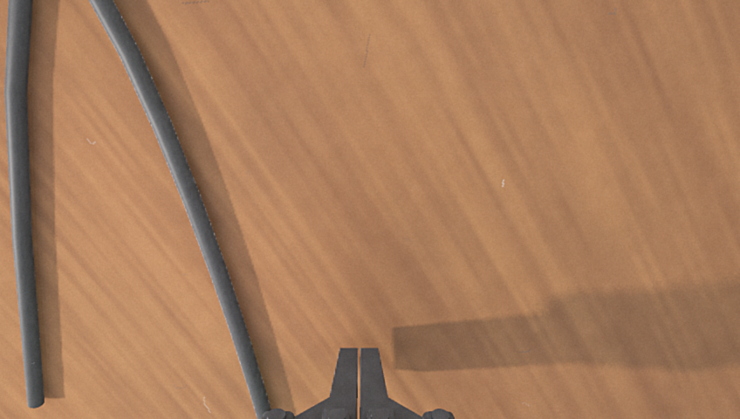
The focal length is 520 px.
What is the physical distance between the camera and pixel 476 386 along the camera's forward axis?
0.569 feet

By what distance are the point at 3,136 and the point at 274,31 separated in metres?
0.089

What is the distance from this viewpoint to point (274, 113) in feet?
0.475

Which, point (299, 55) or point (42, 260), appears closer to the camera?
point (299, 55)

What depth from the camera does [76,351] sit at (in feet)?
0.596

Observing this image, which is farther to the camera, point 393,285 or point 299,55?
point 393,285

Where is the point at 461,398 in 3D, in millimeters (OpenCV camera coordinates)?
(31, 64, 176)

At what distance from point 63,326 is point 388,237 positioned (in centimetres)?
11.7

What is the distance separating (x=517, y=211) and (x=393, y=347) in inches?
2.37

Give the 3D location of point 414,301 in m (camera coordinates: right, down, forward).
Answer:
(0.014, 0.029, 0.163)

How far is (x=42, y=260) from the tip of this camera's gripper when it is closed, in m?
0.109

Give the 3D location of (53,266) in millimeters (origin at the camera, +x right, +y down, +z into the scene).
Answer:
(-103, 19, 169)

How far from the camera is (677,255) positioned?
0.494ft

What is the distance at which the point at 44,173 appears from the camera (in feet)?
0.516

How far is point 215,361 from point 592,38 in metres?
0.153

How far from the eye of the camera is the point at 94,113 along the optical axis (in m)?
0.149

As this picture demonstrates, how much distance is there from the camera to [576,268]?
0.155m

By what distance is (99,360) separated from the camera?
182 mm

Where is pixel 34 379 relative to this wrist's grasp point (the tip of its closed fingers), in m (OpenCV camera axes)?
(-0.114, 0.009, 0.017)

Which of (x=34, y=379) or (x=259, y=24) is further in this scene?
(x=34, y=379)

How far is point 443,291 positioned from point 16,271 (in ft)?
0.444

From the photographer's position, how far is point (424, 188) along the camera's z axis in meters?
0.149
